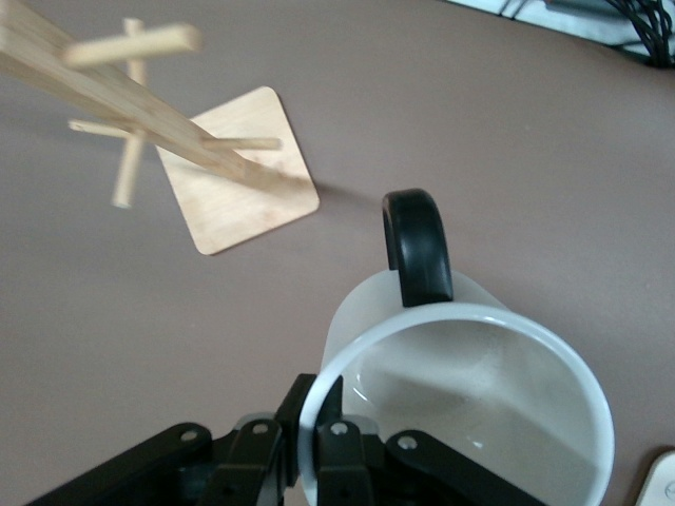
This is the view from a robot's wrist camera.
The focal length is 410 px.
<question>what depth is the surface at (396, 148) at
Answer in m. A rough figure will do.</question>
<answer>0.49m</answer>
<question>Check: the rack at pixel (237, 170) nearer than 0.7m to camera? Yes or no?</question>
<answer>yes</answer>
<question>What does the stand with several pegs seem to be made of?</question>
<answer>It seems to be made of light-coloured wood.</answer>
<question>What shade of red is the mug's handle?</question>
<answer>It's black, not red.</answer>
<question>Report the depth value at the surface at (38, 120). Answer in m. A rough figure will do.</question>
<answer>0.52m</answer>
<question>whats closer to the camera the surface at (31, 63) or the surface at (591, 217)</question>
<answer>the surface at (31, 63)</answer>
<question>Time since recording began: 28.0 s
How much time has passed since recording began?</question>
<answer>28.0 seconds</answer>
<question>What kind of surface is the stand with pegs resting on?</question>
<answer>A plain, greyish-brown flat surface</answer>
